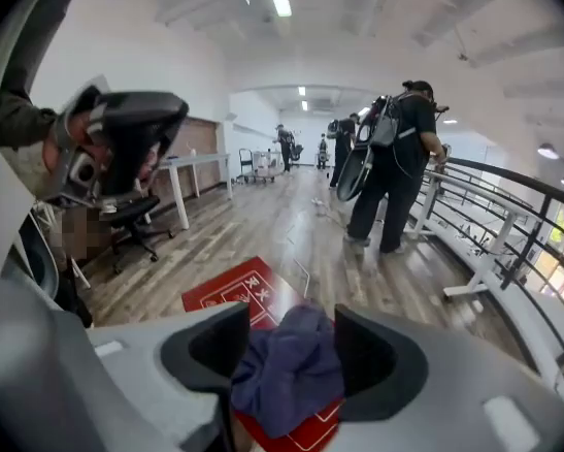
What's the range from the camera to the red box seen at (229, 293)?
Options: 0.9 feet | 0.4 feet

0.9 feet

Which is nearer in depth, the point at (312, 296) or the point at (238, 143)?
Options: the point at (238, 143) | the point at (312, 296)

the point at (312, 296)

depth from camera for the point at (223, 221)
Options: 10.5 feet | 18.1 feet | 6.0 feet

6.0 feet

